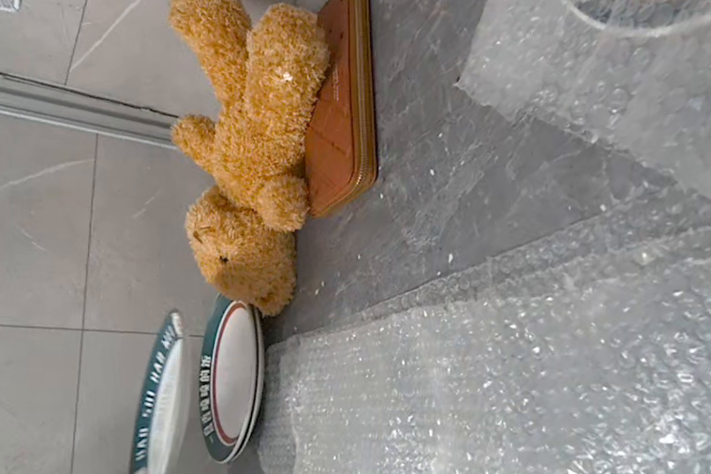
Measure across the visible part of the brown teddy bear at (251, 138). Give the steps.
Physical size ≈ 27.3 cm
Opposite edges: (249, 20), (254, 305)
Apparent size = √((254 - 249)² + (305 - 20)²) = 285 px
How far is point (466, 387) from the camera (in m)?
0.419
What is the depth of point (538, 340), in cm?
37.0
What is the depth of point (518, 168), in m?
0.403
